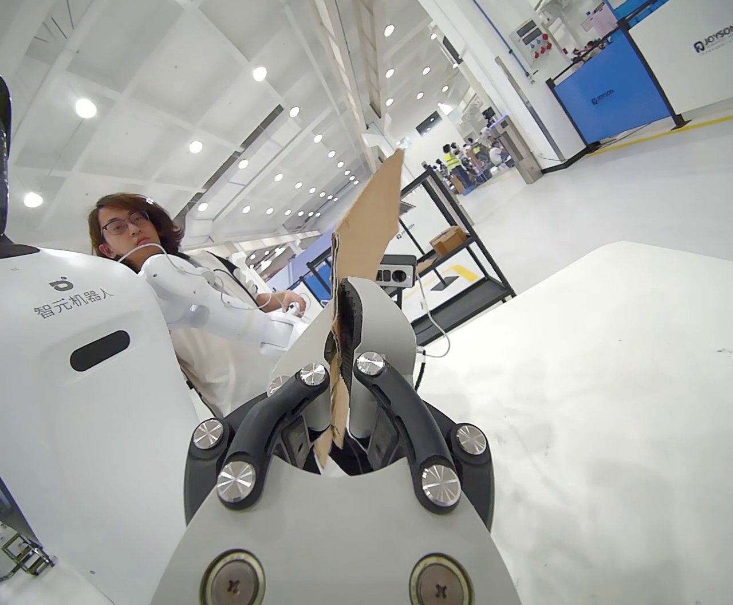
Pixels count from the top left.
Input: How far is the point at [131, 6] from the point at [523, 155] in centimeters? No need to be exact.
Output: 502 centimeters
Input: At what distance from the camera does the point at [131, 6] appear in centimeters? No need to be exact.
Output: 223 centimeters
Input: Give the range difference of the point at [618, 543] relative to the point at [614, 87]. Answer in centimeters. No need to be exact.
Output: -234 centimeters
